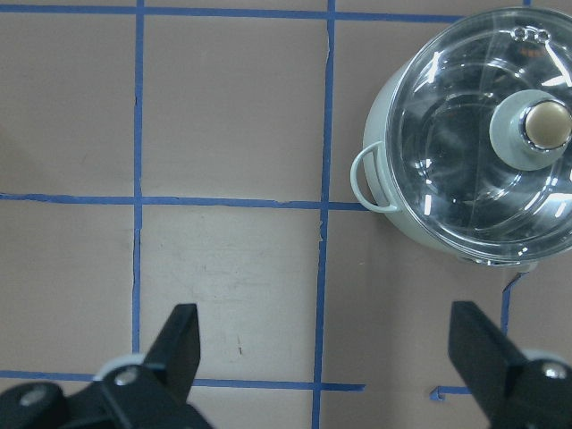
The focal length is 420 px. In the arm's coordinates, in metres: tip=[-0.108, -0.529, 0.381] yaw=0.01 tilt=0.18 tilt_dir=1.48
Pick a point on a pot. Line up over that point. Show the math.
Pot: at (379, 135)
Where the gripper would land: (304, 234)
Error right in the picture ≈ 0.072 m
Error up in the picture ≈ 0.107 m
Picture right, in the arm's axes = (cos(yaw), sin(yaw)) = (cos(0.01), sin(0.01)) = (1.000, 0.010)
Picture up, in the arm's axes = (-sin(yaw), cos(yaw)) = (-0.010, 1.000)
Move = error right × picture right + error up × picture up = 0.072 × (1.000, 0.010) + 0.107 × (-0.010, 1.000) = (0.071, 0.108) m
New position = tip + move = (-0.108, -0.529) + (0.071, 0.108) = (-0.037, -0.421) m
Distance to move = √(0.071² + 0.108²) = 0.129 m
Lined up already (within 0.02 m)? 0.129 ≥ 0.02, so no
